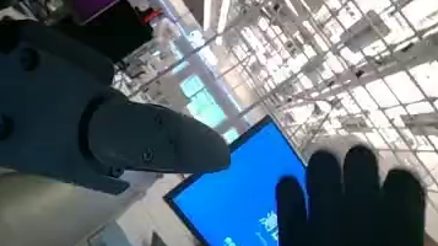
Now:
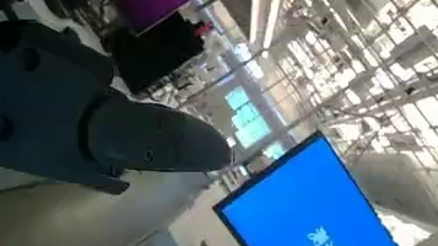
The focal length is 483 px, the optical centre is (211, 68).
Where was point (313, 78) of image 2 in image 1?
[266, 63]
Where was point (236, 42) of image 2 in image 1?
[189, 29]
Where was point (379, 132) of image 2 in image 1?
[331, 114]
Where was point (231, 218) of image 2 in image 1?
[182, 206]
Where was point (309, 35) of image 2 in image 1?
[262, 21]
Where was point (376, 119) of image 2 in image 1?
[327, 103]
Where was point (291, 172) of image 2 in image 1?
[243, 158]
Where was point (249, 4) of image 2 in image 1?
out of view
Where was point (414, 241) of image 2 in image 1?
hidden
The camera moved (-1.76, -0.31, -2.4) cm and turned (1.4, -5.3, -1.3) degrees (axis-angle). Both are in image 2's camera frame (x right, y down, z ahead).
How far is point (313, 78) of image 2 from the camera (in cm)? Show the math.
Same point in image 1: (266, 63)
Lens distortion: small
With the camera's turn undone = (266, 63) rotated by (-1.4, 5.3, 1.3) degrees = (312, 77)
Parallax in x = 312 − 313 = -1 px, too small to triangulate
Depth ≈ 604.6 cm
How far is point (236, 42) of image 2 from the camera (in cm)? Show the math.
Same point in image 1: (189, 29)
Lens distortion: small
With the camera's turn undone = (189, 29) rotated by (-1.4, 5.3, 1.3) degrees = (234, 41)
Parallax in x = 234 − 236 = -2 px, too small to triangulate
Depth ≈ 576.2 cm
